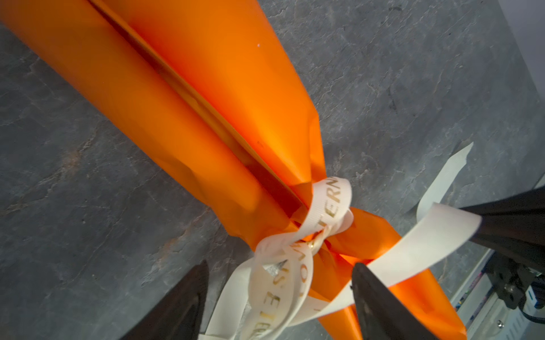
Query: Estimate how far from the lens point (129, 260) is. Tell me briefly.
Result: Point (129, 260) lies at roughly 0.158 metres from the camera.
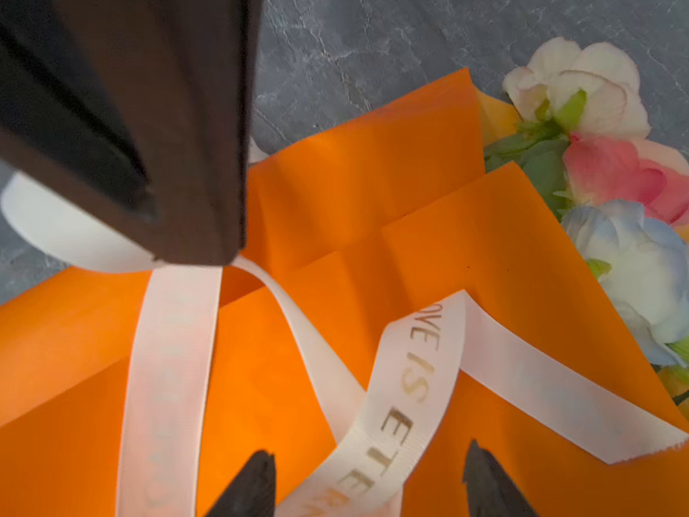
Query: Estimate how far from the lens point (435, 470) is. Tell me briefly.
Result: Point (435, 470) lies at roughly 0.154 metres from the camera.
